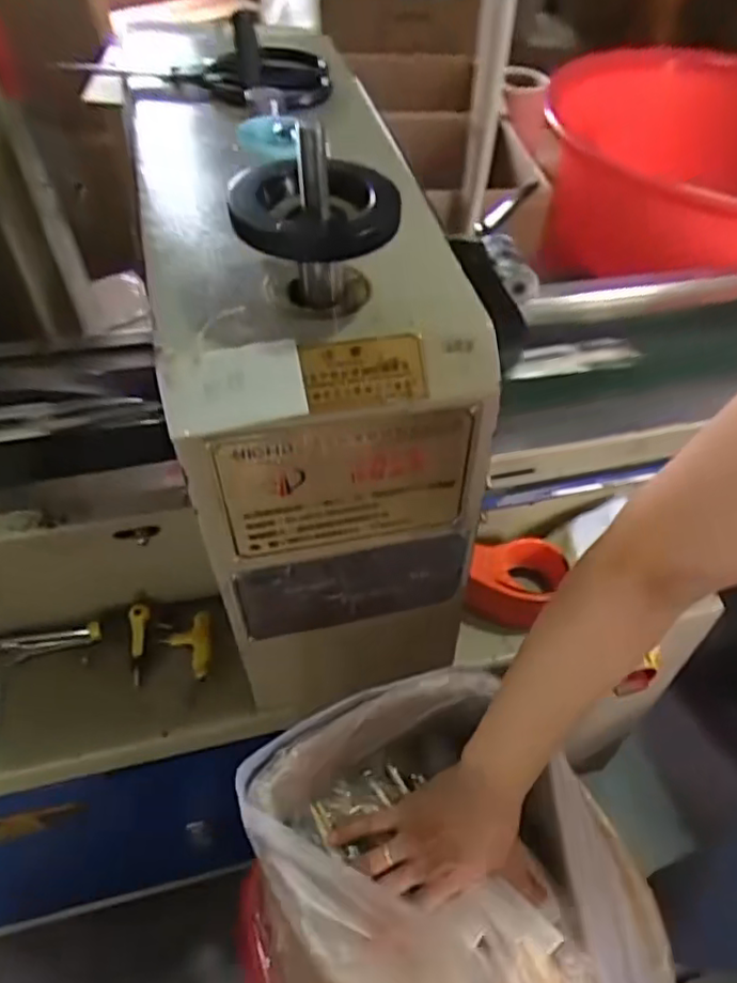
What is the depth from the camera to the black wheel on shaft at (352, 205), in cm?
38.4
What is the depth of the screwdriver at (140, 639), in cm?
69.9
